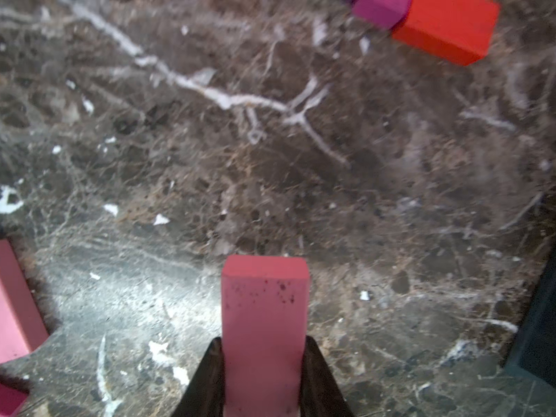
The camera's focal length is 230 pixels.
<question>The point at (433, 144) to the pink block seen at (264, 299), how far in centimeters?</question>
<answer>16.6</answer>
<question>i need the depth for the pink block seen at (264, 299)
(Unit: centimeters)</question>
<answer>7.5</answer>
<question>6 centimeters — is the point at (50, 338) closer than that to the camera? (Y/N)</question>
<answer>N</answer>
<question>Is the point at (176, 155) or is the point at (525, 268) the farther one from the camera?</question>
<answer>point at (525, 268)</answer>
<question>distance from the point at (160, 186) to the point at (176, 155) in centimeters?</question>
<answer>2.0</answer>
